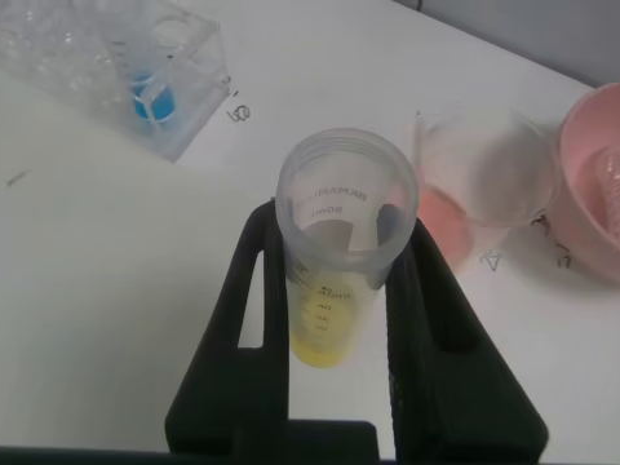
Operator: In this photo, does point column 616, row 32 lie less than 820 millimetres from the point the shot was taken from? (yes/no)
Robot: yes
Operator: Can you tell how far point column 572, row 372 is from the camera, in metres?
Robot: about 0.292 metres
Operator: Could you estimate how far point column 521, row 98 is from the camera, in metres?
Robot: about 0.382 metres
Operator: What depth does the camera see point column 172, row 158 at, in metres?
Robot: about 0.339 metres
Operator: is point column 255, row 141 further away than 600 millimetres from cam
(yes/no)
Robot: no
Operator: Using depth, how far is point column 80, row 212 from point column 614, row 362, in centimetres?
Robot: about 40.4 centimetres
